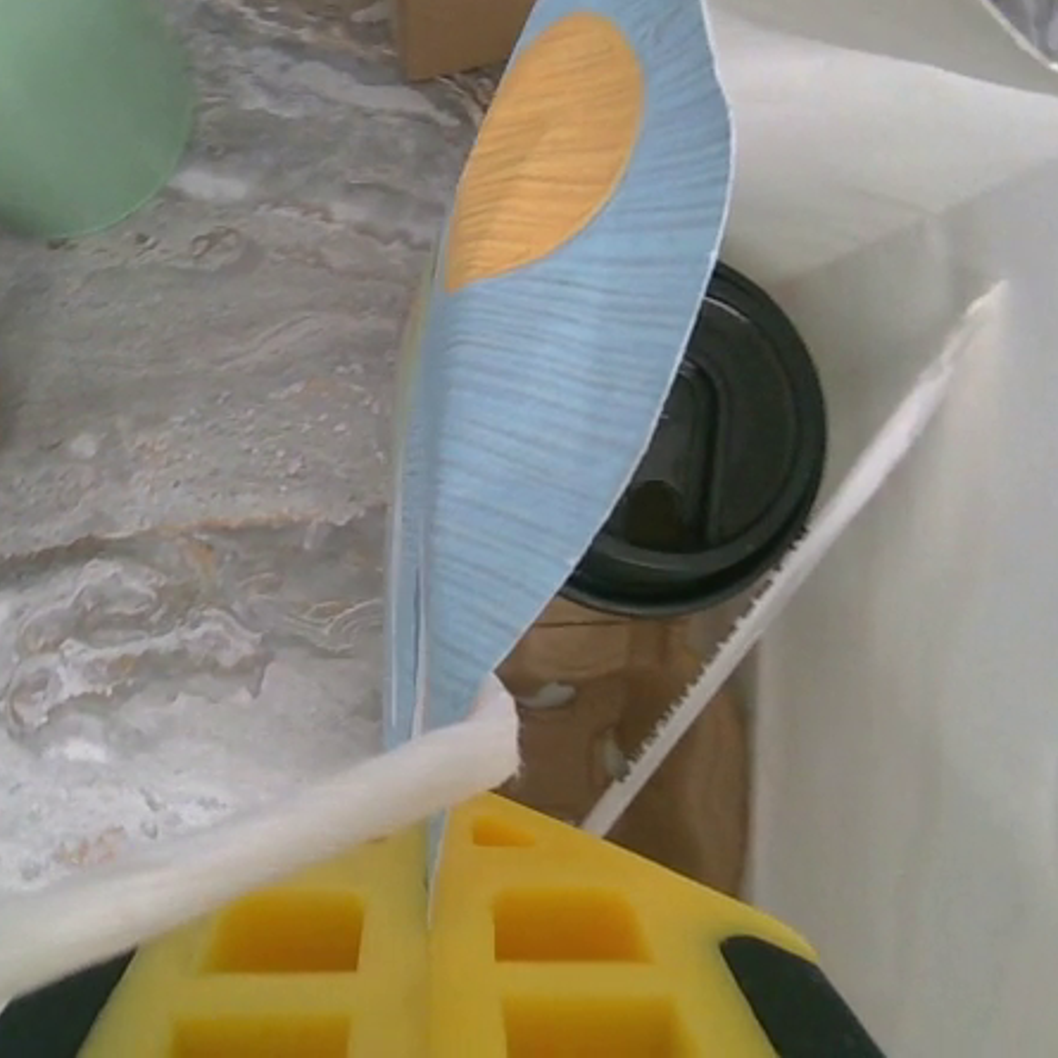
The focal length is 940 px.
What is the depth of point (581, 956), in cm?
7.1
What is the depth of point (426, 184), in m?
0.368
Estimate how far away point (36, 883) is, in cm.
34.6
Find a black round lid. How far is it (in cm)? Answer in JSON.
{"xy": [721, 493], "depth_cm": 19.5}
